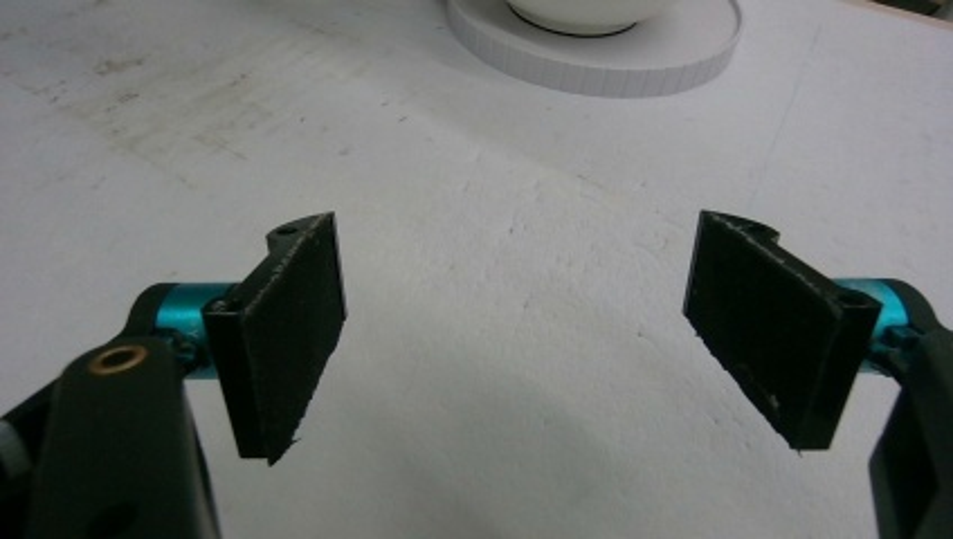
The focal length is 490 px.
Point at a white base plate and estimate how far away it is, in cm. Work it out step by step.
Location: (659, 59)
Edge pixels: (470, 49), (733, 49)
Size in the image = 733 − 470 = 263 px
Physical size ≈ 13.6 cm
Distance = focal length × physical size ÷ size in the image = 490 × 13.6 ÷ 263 = 25.3 cm
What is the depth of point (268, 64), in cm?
24.2
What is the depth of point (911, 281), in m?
0.174
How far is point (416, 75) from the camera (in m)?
0.241
